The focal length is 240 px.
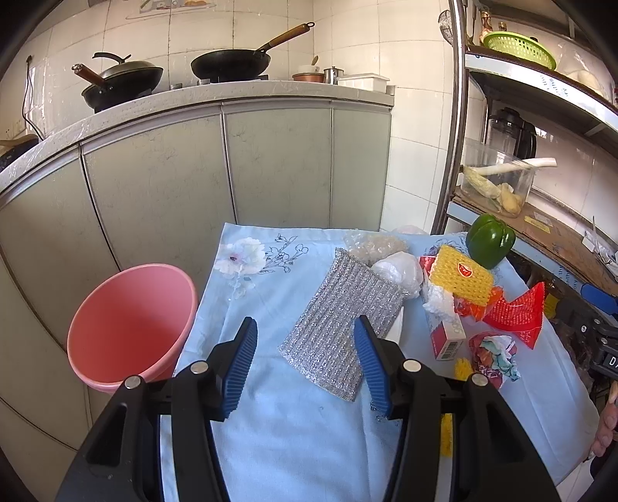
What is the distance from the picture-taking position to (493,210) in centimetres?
43.2

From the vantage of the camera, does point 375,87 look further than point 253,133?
Yes

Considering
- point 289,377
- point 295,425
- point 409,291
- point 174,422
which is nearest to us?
point 174,422

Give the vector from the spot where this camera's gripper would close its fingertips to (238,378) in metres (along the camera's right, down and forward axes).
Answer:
(-0.027, 0.012, -0.046)

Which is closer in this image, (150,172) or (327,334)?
(327,334)

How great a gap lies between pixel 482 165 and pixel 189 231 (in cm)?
85.8

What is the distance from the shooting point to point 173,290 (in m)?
0.333

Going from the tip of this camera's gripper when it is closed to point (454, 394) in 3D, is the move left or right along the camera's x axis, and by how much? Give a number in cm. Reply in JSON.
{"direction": "right", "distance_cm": 5.3}

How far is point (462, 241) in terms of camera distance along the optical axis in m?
0.370

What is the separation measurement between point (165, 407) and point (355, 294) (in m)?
0.190

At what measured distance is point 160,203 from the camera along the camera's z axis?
535 millimetres

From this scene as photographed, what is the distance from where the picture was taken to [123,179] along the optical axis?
1.439ft

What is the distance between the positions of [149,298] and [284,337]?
270mm

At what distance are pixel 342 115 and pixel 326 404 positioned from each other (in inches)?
34.65

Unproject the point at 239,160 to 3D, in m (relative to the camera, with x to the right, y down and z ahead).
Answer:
(-0.194, -0.292, 0.622)

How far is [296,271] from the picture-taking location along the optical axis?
328 millimetres

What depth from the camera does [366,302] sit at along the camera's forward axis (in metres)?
0.223

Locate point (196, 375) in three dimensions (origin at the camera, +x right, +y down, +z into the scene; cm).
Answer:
(-3.9, 4.0, 7.1)

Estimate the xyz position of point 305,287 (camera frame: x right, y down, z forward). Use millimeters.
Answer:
(-2, 32, 303)

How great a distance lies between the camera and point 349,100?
0.731 metres

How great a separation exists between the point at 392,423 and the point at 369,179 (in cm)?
101.9

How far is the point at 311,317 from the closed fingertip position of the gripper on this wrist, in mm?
88

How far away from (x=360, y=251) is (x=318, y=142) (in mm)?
592

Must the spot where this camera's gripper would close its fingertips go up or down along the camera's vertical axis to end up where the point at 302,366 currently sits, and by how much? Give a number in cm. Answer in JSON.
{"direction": "down", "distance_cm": 6.4}

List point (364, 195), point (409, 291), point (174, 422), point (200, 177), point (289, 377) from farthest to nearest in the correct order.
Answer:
point (364, 195), point (200, 177), point (409, 291), point (289, 377), point (174, 422)

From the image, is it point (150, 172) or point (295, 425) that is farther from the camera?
point (150, 172)

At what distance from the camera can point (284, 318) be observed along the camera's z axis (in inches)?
10.37
